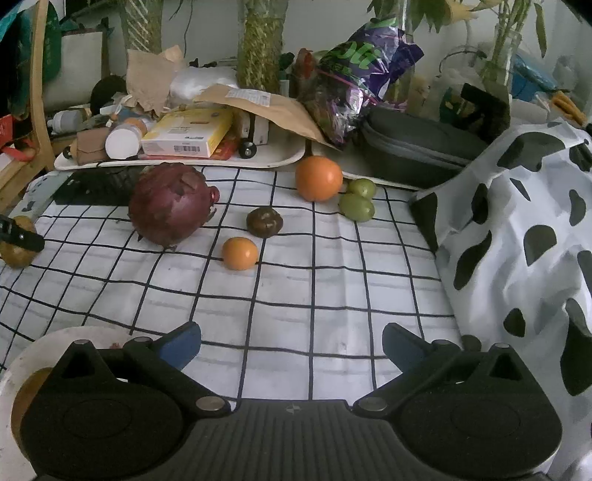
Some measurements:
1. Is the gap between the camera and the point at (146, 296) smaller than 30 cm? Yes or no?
Yes.
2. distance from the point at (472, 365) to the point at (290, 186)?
28.2 cm.
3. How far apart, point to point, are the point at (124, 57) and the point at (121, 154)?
77.1 cm.
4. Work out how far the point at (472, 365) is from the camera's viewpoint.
7.1 cm.
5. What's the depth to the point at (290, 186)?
31.9 cm.
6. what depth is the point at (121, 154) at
31.8 cm.
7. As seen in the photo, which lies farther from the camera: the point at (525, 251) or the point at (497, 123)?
The point at (497, 123).
